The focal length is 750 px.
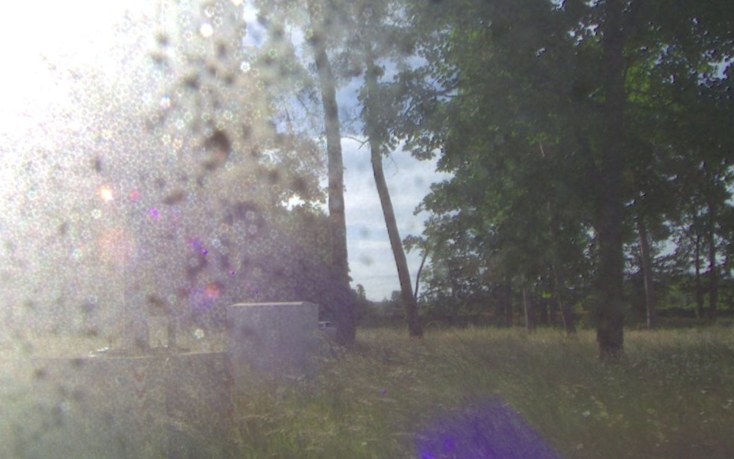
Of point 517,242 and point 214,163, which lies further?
point 517,242

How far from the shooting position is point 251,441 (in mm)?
5588

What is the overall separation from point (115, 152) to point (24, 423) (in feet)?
9.00

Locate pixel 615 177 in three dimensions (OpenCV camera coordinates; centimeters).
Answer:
(549, -107, 1749)

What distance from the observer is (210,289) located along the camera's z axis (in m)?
23.3

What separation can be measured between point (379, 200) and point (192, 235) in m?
12.1

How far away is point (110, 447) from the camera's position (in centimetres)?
598

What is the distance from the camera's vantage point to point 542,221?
17693 mm

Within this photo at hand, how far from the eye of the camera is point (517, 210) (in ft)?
57.3

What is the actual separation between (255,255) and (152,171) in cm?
672

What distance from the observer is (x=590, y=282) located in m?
19.4

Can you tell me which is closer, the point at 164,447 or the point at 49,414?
the point at 164,447

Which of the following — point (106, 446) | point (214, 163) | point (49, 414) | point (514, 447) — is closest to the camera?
point (514, 447)

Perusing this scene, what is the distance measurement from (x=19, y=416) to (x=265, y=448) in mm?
2755

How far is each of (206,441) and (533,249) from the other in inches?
544

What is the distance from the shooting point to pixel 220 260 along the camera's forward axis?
23.2 m

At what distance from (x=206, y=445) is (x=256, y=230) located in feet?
22.6

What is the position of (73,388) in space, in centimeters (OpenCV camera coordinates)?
(-266, 137, 648)

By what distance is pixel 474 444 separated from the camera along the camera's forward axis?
464 centimetres

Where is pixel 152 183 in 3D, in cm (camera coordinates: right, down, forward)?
(-210, -43, 727)

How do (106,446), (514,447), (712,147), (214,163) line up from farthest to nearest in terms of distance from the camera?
(712,147), (214,163), (106,446), (514,447)

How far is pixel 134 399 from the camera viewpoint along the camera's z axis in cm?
618
